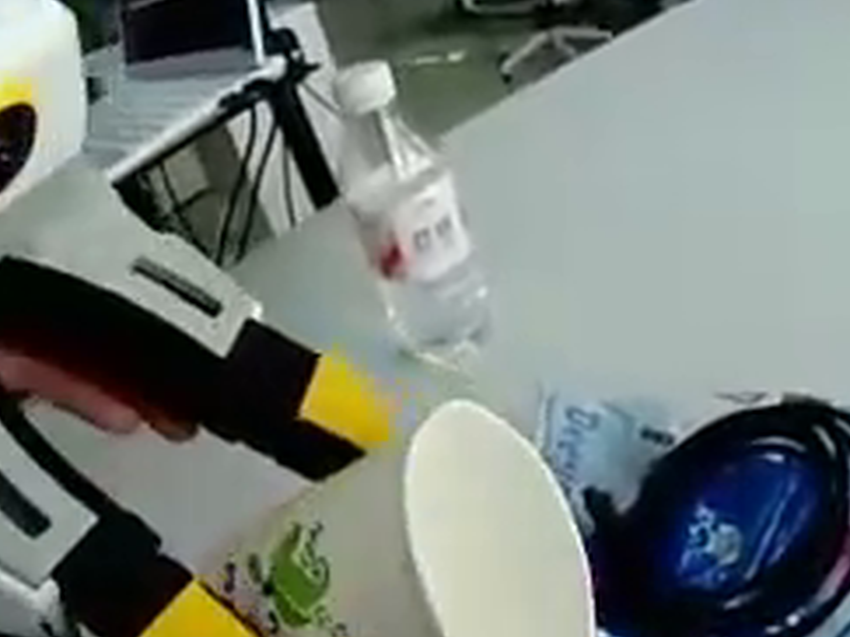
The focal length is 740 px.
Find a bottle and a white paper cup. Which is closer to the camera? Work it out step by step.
Bottle: at (400, 190), depth ~ 36.8 cm
White paper cup: at (425, 582), depth ~ 12.9 cm
Depths: 12.9 < 36.8
Answer: white paper cup
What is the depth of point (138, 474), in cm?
43.8
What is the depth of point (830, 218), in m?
0.433
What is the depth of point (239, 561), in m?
0.164
